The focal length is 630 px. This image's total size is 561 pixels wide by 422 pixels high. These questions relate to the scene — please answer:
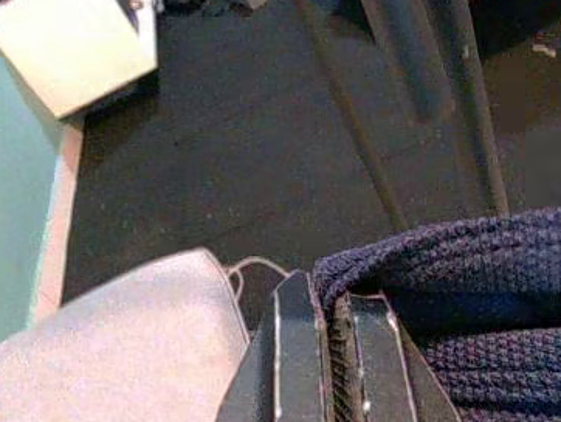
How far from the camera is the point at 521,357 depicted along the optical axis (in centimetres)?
8.6

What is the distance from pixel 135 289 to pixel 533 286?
0.777 meters

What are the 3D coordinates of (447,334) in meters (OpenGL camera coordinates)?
(0.026, -0.019, -0.097)

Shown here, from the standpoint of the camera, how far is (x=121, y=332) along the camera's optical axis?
770 mm

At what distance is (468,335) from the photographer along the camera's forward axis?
95mm

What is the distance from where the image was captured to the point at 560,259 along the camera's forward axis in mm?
85

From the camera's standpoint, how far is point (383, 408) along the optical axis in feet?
0.241

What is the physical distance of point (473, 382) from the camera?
0.295ft

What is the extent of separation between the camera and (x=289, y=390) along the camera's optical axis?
2.98 inches

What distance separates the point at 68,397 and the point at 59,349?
0.085 metres

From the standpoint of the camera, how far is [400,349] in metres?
0.080

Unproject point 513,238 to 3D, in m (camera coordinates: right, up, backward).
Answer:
(0.033, -0.004, -0.088)

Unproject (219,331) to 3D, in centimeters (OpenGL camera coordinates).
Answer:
(-7.0, -13.9, -73.6)

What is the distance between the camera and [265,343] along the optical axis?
0.276 ft

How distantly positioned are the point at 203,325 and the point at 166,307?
2.48 inches
